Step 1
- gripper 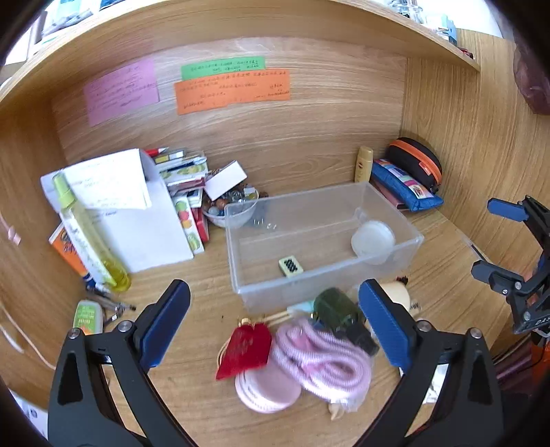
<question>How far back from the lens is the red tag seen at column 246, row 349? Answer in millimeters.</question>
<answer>Around 170 millimeters.</answer>
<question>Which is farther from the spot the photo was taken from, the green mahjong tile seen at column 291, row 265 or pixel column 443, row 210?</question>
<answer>Pixel column 443, row 210.</answer>
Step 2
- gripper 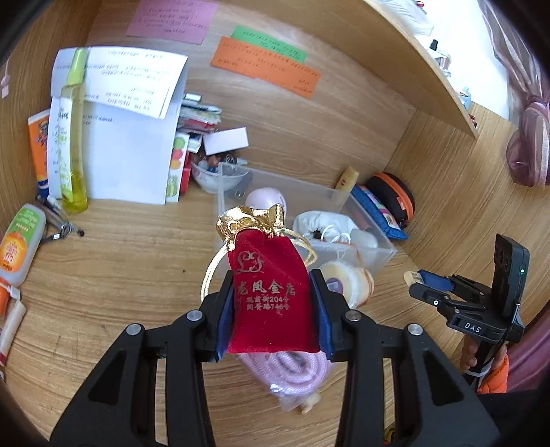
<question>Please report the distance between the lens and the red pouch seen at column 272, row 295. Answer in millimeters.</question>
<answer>Around 93 millimeters.</answer>
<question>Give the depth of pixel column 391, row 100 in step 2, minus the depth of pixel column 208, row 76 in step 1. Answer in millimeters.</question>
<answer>134 millimeters.</answer>
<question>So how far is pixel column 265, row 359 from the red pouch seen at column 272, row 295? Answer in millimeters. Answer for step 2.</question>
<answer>Around 88 millimeters.</answer>
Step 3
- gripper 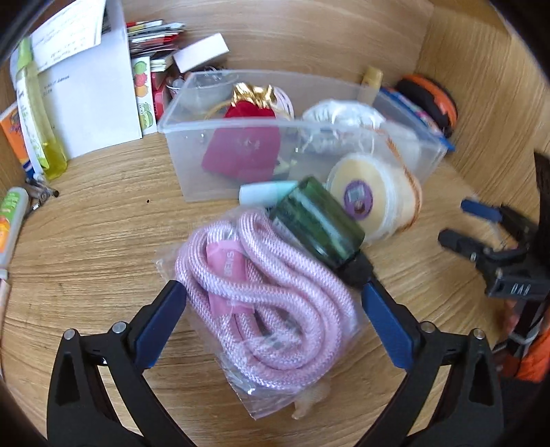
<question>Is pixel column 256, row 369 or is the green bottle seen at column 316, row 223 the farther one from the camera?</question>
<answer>The green bottle seen at column 316, row 223.</answer>
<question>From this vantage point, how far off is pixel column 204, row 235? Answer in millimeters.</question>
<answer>Around 124 millimeters.</answer>
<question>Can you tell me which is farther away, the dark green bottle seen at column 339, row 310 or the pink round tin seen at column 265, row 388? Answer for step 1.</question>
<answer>The dark green bottle.</answer>
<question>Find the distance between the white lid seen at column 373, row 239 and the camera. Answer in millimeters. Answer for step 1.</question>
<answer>Around 286 millimeters.</answer>
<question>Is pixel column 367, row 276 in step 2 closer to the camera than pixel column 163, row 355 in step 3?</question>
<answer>No.</answer>
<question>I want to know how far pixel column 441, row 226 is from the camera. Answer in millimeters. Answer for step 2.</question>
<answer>Around 389 millimeters.</answer>
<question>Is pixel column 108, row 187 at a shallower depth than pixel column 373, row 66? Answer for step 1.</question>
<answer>Yes.</answer>
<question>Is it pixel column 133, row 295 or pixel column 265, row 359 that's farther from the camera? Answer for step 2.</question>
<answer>Pixel column 133, row 295.</answer>
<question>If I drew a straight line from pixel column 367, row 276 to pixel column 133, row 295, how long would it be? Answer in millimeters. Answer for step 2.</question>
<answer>Around 266 millimeters.</answer>
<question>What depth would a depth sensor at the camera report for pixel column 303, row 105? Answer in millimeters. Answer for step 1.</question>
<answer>Around 369 millimeters.</answer>
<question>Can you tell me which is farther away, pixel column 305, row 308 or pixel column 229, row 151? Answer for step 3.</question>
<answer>Pixel column 229, row 151.</answer>
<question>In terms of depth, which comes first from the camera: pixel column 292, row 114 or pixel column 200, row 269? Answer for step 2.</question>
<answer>Pixel column 200, row 269.</answer>
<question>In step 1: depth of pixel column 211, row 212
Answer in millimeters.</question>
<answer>Around 340 millimeters.</answer>
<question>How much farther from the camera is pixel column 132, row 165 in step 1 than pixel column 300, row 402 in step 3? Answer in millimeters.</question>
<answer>94 millimeters.</answer>
